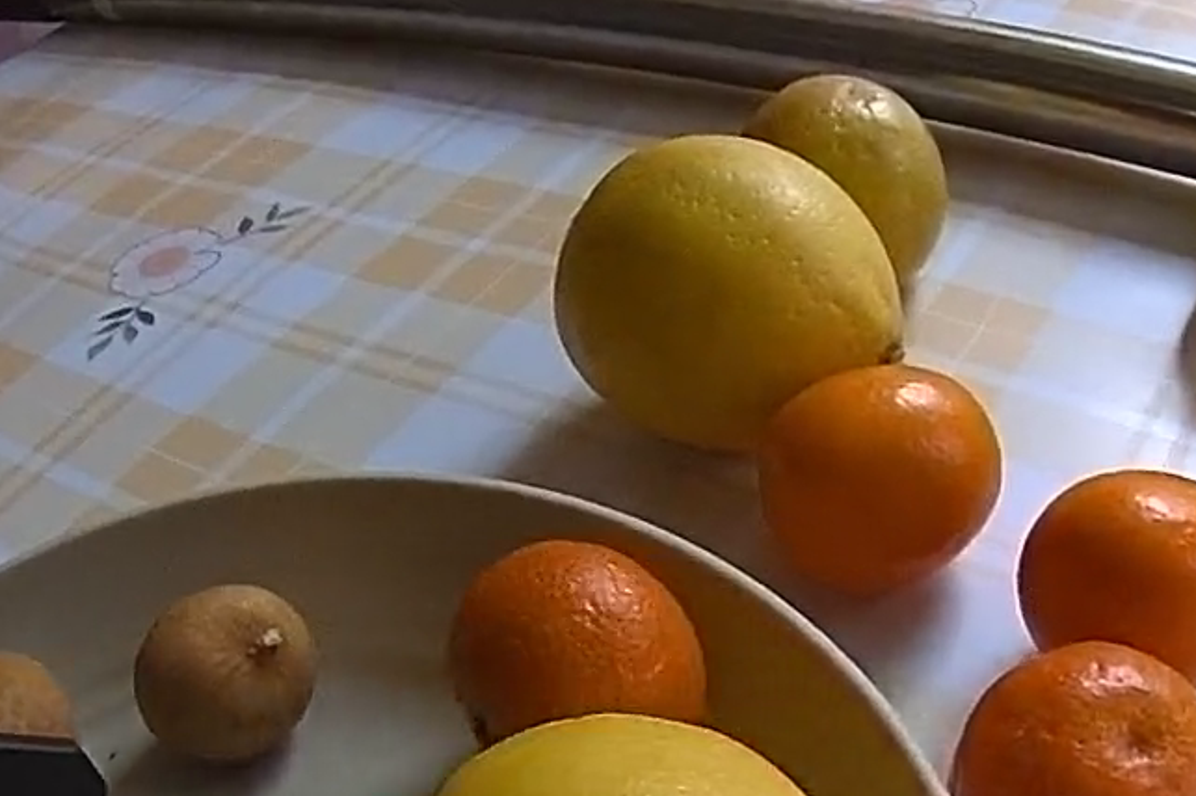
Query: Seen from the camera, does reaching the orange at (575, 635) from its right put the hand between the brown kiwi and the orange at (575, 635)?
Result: no
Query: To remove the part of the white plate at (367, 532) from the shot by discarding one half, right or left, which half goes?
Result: left
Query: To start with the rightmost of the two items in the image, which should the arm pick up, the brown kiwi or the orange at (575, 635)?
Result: the orange
